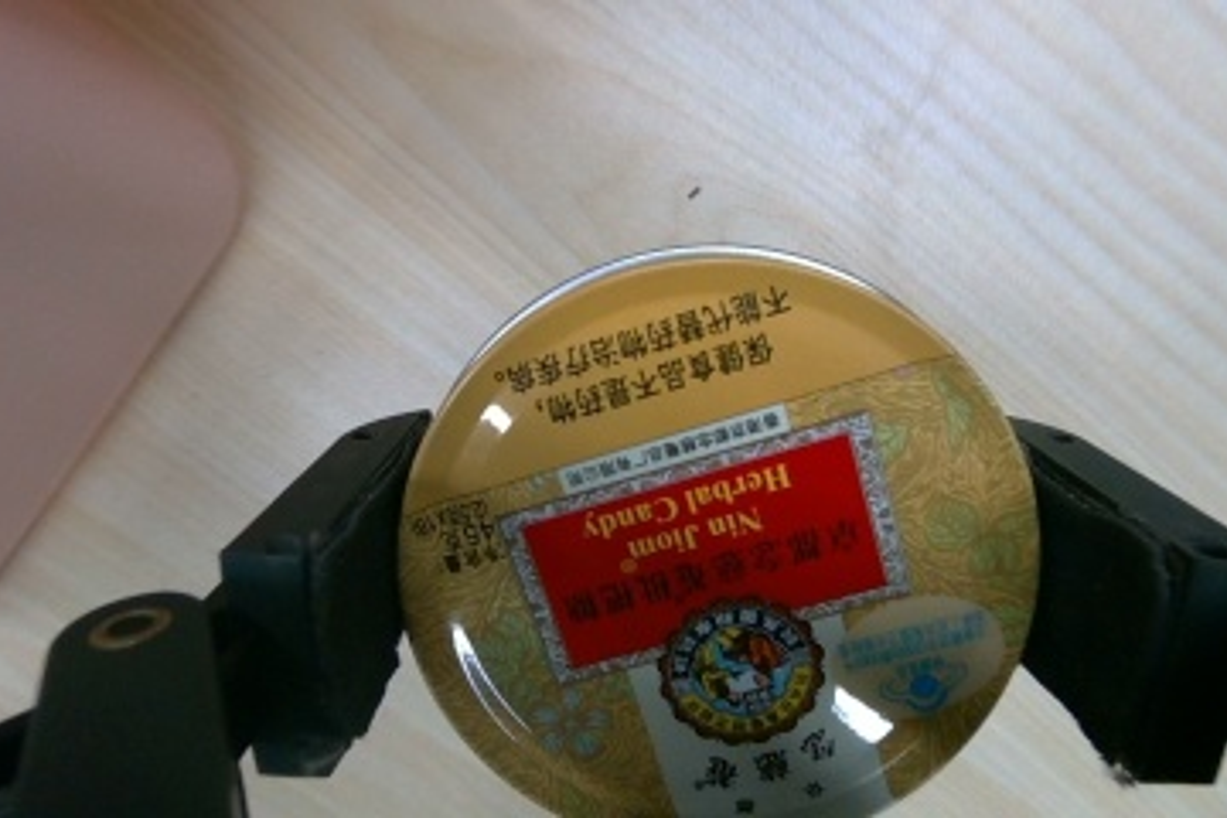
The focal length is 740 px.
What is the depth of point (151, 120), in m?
0.136
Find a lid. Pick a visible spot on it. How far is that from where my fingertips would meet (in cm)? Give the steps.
Where the fingertips would meet: at (691, 451), depth ~ 11.2 cm
Lid: at (720, 560), depth ~ 6.8 cm
Forward = object depth - fingertip depth = 6.8 - 11.2 = -4.4 cm
Right of the fingertips ~ -0.1 cm
Down from the fingertips ~ 0.8 cm
Distance = sqrt(forward**2 + right**2 + down**2) = sqrt((-4.4)**2 + (-0.1)**2 + 0.8**2) = 4.5 cm
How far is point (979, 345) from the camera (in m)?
0.177
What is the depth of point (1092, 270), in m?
0.174
